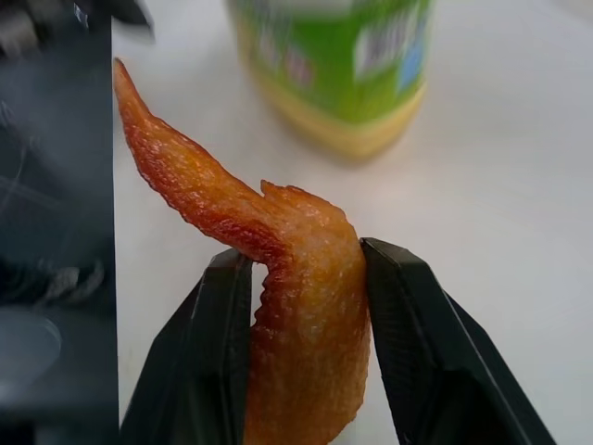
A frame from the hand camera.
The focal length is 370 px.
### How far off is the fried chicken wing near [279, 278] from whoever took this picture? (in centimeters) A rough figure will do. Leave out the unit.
8

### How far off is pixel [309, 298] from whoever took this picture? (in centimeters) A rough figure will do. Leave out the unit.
8

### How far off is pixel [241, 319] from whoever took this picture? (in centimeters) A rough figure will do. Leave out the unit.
7

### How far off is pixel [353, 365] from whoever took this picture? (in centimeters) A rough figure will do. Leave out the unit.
9

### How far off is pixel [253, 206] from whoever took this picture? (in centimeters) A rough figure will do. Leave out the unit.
9

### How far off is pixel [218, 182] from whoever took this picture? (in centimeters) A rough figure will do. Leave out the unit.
9

